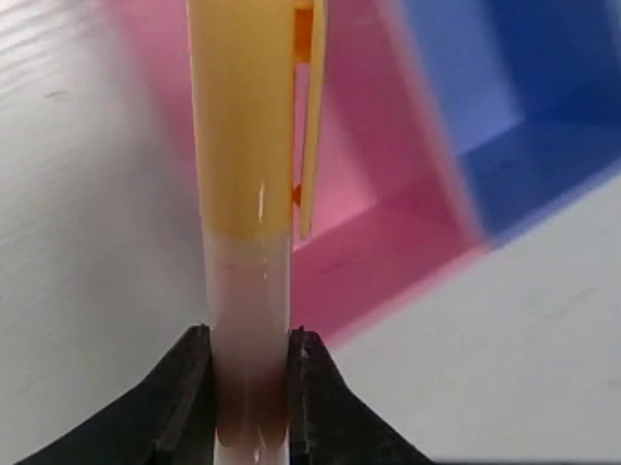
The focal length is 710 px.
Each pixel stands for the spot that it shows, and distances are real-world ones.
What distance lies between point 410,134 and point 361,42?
0.033 meters

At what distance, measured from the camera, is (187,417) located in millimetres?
94

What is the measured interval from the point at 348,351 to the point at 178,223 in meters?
0.093

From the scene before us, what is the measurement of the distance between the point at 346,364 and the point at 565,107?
13.5cm

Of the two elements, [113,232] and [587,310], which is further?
[587,310]

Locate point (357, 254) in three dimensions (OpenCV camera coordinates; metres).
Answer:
(0.017, 0.008, 0.255)

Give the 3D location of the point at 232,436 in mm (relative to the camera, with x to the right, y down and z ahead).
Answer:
(-15, 39, 133)

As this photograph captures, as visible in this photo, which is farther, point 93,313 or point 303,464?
point 93,313

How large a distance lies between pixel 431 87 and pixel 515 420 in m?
0.166

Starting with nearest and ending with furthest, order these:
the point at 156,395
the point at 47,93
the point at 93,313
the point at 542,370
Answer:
1. the point at 156,395
2. the point at 47,93
3. the point at 93,313
4. the point at 542,370

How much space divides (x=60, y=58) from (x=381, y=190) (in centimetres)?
12.6

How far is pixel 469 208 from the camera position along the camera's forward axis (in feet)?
0.744

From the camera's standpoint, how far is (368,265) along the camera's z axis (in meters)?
0.245

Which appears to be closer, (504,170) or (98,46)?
(98,46)

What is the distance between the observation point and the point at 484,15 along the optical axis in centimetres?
29.1

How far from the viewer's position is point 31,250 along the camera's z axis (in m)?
0.246

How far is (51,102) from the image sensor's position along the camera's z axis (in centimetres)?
23.9

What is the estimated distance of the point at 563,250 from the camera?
1.091ft

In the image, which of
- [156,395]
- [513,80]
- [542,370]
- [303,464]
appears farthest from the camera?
[542,370]

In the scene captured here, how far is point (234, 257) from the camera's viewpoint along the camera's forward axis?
0.115 metres

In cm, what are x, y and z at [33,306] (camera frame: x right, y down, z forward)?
(-9.9, 2.7, 25.0)

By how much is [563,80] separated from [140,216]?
16.6cm

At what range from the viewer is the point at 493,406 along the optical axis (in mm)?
336
